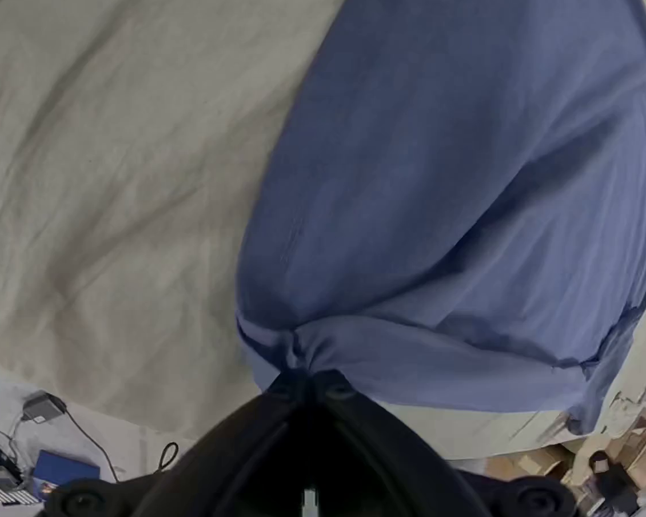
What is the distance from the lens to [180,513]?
0.143 ft

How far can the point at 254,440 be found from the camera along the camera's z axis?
7.0cm

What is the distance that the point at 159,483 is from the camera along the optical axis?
0.052m

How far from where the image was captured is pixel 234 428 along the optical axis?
0.073 m

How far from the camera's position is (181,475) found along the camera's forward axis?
0.054 meters

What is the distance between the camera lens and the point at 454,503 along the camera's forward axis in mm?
47
